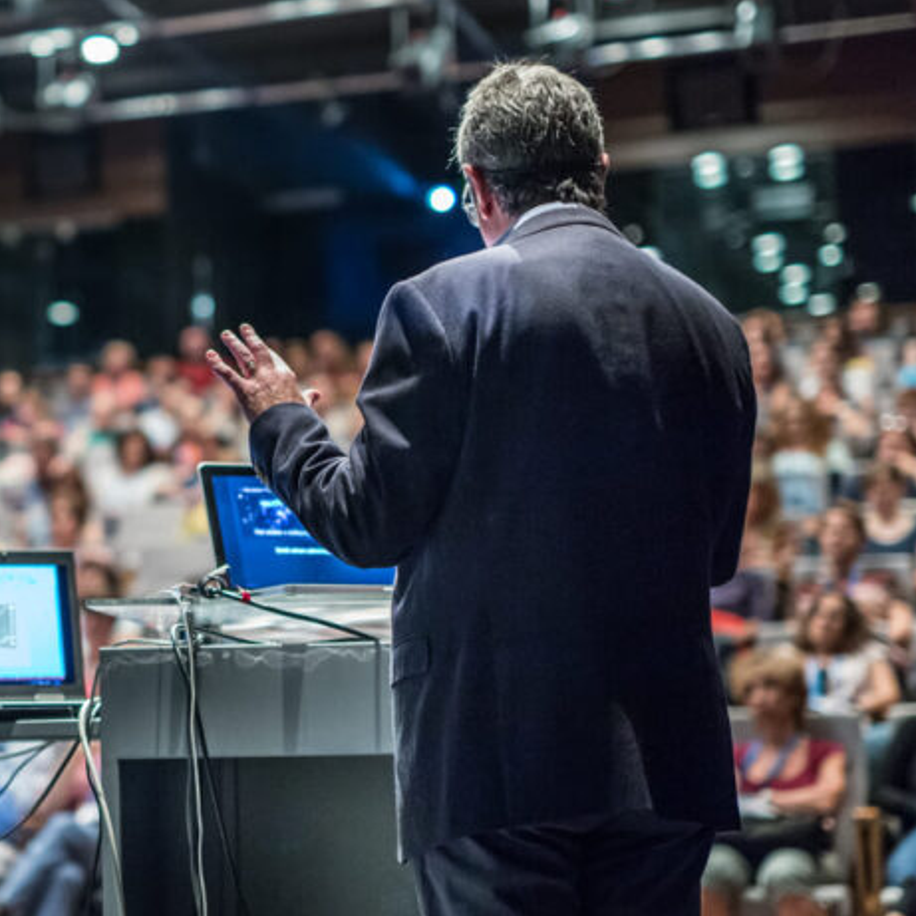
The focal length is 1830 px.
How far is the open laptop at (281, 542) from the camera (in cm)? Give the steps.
Edges: (203, 462), (375, 586)
Physical span: about 28.9 cm
Span in pixels = sqrt((375 - 203)^2 + (586 - 462)^2) = 212 px
Distance from the camera = focal length * physical span / span in pixels = 1830 * 28.9 / 212 = 249.5 cm
